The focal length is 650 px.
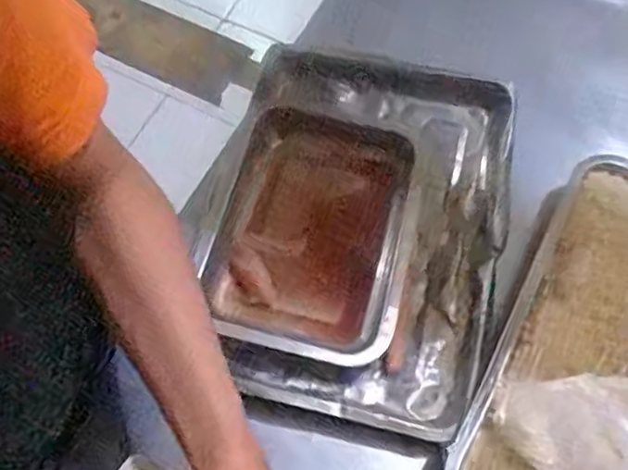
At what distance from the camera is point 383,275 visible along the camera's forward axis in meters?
0.650

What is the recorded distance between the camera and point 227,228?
25.61 inches

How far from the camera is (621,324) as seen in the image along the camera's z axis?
1.943 feet

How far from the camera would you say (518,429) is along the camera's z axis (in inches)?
20.32

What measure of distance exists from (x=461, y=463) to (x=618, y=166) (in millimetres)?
332

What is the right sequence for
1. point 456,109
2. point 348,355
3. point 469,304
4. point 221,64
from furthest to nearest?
1. point 221,64
2. point 456,109
3. point 469,304
4. point 348,355

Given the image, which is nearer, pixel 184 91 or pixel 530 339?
pixel 530 339

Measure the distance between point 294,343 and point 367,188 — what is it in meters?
0.195

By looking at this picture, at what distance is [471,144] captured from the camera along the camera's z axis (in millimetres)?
688

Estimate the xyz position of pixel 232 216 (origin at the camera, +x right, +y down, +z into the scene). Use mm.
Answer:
(-82, -19, 656)

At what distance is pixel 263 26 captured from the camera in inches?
85.58

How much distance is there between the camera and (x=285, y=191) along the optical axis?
675mm

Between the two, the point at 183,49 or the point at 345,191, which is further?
the point at 183,49

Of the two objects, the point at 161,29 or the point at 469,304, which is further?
the point at 161,29

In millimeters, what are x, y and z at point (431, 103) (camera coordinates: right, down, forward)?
(127, -143, 707)

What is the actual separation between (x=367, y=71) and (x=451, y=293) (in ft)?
0.858

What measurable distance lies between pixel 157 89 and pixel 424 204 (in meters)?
1.272

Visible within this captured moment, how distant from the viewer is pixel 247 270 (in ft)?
2.088

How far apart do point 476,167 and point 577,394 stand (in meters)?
0.278

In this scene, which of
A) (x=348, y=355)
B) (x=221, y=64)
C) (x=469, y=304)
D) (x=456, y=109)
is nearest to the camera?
(x=348, y=355)

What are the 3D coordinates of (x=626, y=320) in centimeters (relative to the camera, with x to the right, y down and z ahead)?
(28.4, 7.8, 59.3)

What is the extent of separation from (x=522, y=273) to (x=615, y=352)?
0.105 metres

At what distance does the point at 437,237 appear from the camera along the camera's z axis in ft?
2.152
